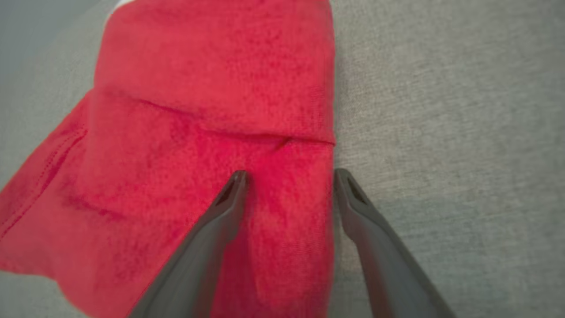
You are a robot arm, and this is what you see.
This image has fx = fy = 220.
Q: Estimate how far from the lens the surface at <495, 125> is.
A) 9.6 centimeters
B) 17.4 centimeters
A: A)
Q: Report the depth value at the surface at <482, 256>.
A) 3.6 centimeters
B) 2.3 centimeters
C) 8.7 centimeters
D) 5.6 centimeters
A: C)
Q: Which object has the greater depth, the surface at <75, 21> or the surface at <417, 70>?
A) the surface at <417, 70>
B) the surface at <75, 21>
A: B)
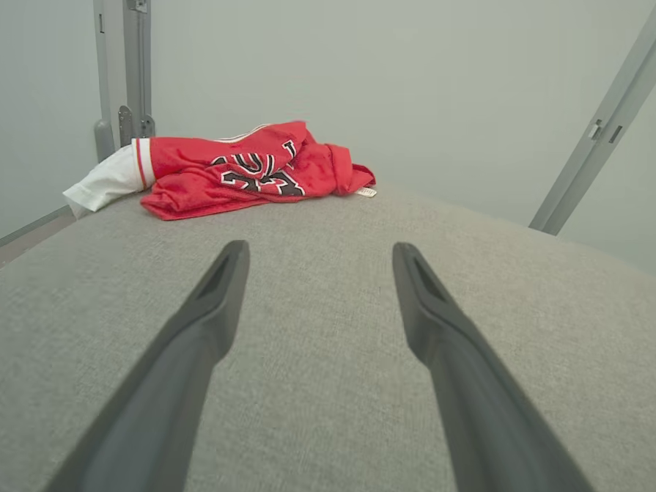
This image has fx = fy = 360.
Q: Estimate how far from the lens the surface at <638, 487> is.
A) 22.5 centimeters
B) 12.8 centimeters
C) 7.3 centimeters
A: A)
Q: Report the depth value at the jersey at <236, 169>.
A) 21.4 centimeters
B) 38.7 centimeters
A: B)
Q: Which object has the greater depth, the surface at <463, 38> or the grey metal post at <130, 63>?
A) the surface at <463, 38>
B) the grey metal post at <130, 63>
A: B)
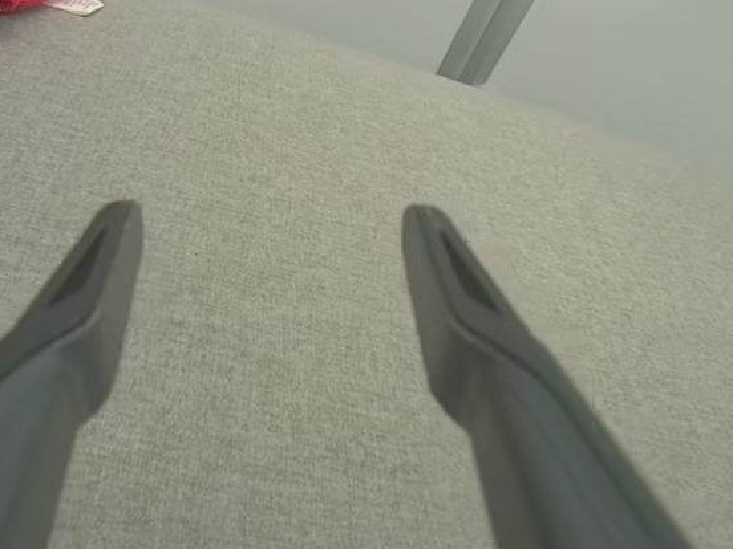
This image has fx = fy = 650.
Q: Estimate how far from the lens the surface at <215, 265> is.
A) 38.8 centimeters
B) 15.2 centimeters
C) 24.3 centimeters
A: C)
Q: Report the depth value at the surface at <4, 292>.
A) 19.9 centimeters
B) 36.9 centimeters
C) 5.8 centimeters
D) 10.7 centimeters
A: A)
Q: Which object has the greater depth, the surface at <112, 65> or the surface at <429, 427>?
A) the surface at <429, 427>
B) the surface at <112, 65>
A: B)
